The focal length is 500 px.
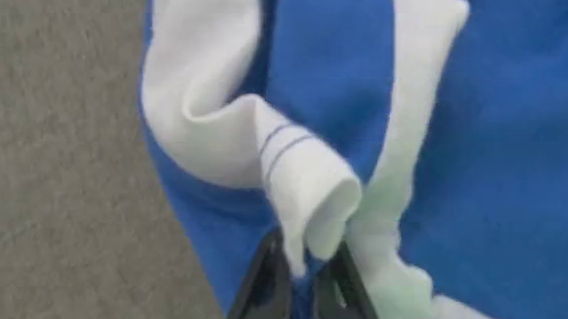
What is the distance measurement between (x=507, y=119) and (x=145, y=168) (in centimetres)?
10.6

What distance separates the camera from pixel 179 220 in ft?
0.458

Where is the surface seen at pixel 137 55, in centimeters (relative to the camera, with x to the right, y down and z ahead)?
(-4.6, -3.3, 16.1)

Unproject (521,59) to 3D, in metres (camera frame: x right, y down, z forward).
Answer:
(0.071, -0.030, 0.147)

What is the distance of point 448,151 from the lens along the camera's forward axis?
0.139 meters

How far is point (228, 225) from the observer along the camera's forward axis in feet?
0.430

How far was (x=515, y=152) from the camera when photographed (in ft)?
0.451

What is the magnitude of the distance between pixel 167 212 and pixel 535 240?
4.04 inches

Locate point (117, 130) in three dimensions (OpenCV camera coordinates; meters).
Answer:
(-0.050, -0.008, 0.152)

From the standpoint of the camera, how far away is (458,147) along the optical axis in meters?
0.139

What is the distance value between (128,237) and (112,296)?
1.7 cm

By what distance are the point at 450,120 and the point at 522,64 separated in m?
0.030

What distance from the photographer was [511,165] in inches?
5.39

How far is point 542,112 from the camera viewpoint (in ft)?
0.452

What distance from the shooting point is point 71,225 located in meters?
0.143

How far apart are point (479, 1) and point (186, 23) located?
0.087 m

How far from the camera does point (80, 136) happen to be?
0.152 m

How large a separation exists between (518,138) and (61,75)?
13.9 cm
